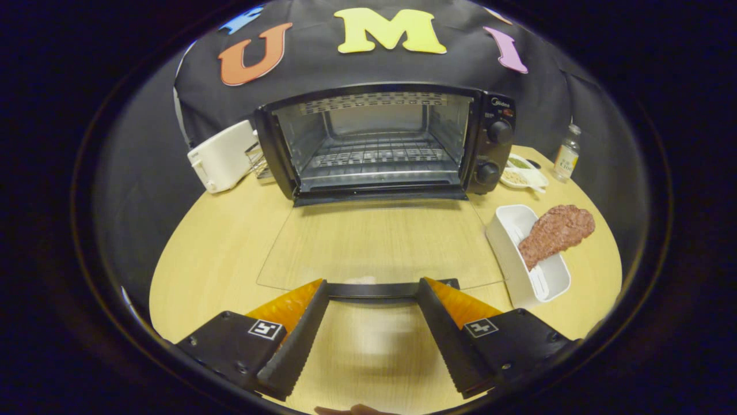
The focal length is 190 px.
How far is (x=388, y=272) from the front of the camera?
0.653 ft

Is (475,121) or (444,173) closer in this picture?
(475,121)

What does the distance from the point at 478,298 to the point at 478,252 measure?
7.0 cm

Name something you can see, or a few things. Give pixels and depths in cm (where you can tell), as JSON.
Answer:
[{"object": "table", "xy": [231, 242], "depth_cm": 24.7}, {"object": "white tray", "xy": [506, 245], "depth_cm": 16.9}, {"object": "toaster oven", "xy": [386, 141], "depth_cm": 39.7}, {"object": "glass door", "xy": [374, 245]}]

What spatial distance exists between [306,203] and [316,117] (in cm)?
21.7

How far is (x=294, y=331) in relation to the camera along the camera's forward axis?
0.231ft

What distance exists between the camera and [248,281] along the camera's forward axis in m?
0.189

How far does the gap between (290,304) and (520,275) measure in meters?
0.213

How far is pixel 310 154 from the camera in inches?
12.26

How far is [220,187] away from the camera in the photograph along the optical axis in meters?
0.364

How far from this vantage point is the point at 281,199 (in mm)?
327

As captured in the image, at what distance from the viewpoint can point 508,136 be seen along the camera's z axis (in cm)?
17.6

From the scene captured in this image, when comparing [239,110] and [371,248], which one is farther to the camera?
[239,110]

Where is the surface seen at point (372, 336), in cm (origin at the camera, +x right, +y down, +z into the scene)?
(-0.1, 14.1, 14.0)

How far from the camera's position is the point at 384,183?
0.898ft

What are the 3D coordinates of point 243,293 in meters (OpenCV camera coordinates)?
(-0.172, 0.126, 0.174)

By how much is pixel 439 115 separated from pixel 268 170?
0.408 m

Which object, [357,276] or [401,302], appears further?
[357,276]
